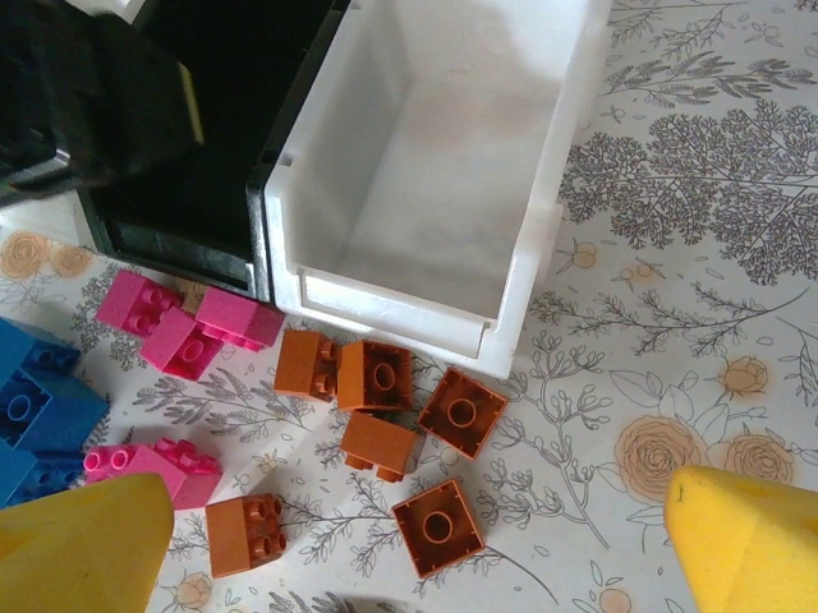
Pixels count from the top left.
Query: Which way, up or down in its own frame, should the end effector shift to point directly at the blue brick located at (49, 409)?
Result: down
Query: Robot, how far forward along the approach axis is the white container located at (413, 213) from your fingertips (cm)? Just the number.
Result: 21.5
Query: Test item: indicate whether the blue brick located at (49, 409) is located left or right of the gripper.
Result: left
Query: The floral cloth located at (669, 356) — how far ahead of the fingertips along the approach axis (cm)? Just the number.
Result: 13.7
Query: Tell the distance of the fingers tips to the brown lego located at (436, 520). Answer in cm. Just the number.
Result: 14.0
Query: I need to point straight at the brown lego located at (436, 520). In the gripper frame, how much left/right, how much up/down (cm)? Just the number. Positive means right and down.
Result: (1.0, 10.7)
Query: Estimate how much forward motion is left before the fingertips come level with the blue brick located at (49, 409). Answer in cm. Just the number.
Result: 13.6
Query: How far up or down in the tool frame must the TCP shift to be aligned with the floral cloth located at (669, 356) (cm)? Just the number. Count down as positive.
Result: 5.3
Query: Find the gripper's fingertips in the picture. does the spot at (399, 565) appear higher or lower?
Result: lower
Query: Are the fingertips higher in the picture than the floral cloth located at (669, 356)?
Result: no
